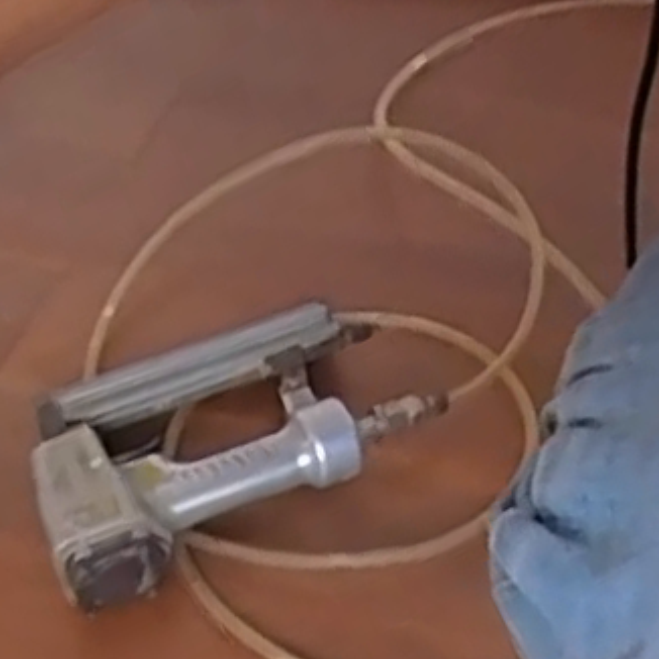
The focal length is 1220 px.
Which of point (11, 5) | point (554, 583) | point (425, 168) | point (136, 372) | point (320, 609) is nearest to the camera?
point (554, 583)

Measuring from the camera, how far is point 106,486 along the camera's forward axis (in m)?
0.680

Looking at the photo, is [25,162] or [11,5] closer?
[11,5]

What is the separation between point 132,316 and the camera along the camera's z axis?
0.867 metres

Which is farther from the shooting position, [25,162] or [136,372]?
[25,162]

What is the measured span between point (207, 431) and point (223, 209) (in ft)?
0.655

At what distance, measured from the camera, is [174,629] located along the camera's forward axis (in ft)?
2.258

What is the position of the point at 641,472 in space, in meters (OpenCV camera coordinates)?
(0.059, 0.027, 0.232)

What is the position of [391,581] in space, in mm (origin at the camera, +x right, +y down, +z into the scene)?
(36, 145, 691)

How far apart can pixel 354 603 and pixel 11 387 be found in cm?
28.5

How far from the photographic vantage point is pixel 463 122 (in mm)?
1022

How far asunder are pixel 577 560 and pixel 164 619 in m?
0.489

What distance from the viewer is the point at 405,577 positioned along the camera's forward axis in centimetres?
69.2

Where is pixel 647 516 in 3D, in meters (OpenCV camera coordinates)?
(0.060, 0.035, 0.228)

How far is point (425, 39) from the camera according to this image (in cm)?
122.9

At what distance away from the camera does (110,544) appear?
2.156 ft

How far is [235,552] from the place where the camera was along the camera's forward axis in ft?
2.277

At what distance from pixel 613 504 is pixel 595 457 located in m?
0.013

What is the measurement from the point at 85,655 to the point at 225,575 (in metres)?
0.092

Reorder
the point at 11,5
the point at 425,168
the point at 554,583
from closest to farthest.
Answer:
the point at 554,583 → the point at 11,5 → the point at 425,168

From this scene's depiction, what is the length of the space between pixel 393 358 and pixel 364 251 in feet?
0.409

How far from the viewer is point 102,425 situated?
753 millimetres

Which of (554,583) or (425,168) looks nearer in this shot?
(554,583)
